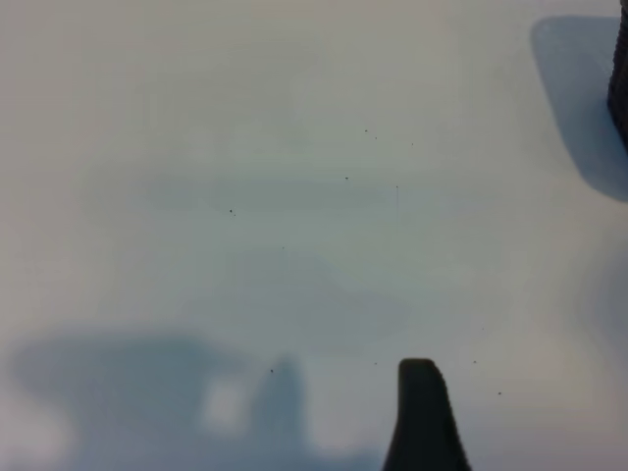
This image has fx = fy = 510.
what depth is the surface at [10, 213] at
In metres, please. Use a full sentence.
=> The surface at [10, 213] appears at a camera distance of 0.271 metres.
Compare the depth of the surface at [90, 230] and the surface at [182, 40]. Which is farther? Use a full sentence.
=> Comparing the surface at [182, 40] and the surface at [90, 230], the more distant object is the surface at [182, 40].
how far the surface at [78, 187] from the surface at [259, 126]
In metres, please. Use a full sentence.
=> The actual distance between the surface at [78, 187] and the surface at [259, 126] is close to 0.107 metres.
